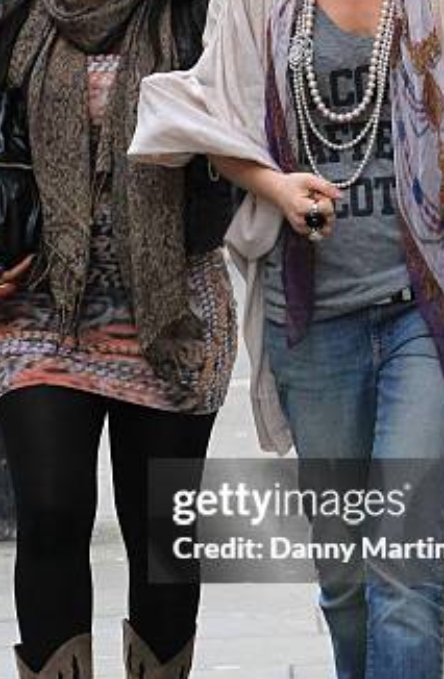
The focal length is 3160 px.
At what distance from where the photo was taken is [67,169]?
201 inches

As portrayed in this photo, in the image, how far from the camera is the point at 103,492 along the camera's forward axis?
9001 millimetres

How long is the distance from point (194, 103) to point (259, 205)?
0.62 feet

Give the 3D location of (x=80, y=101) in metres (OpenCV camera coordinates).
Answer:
(-0.23, -0.39, 5.11)

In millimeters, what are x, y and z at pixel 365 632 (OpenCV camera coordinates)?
(233, 474, 5128)

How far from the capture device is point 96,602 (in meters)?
7.45

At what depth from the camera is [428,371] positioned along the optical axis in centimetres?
491

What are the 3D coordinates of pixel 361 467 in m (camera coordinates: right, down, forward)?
(0.22, 0.21, 5.07)

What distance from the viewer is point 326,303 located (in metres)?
4.92

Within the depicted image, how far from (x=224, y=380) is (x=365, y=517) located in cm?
38

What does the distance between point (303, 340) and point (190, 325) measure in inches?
10.4

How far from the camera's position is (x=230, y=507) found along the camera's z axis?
6.30 meters

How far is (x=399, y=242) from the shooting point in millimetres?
4883

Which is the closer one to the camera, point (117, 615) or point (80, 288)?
point (80, 288)

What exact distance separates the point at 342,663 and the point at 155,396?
1.77 ft

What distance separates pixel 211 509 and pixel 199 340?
506mm

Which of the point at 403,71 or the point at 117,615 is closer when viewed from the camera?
the point at 403,71

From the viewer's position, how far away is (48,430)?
16.5ft

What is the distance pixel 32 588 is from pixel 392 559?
60cm

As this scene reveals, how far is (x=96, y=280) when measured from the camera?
511cm
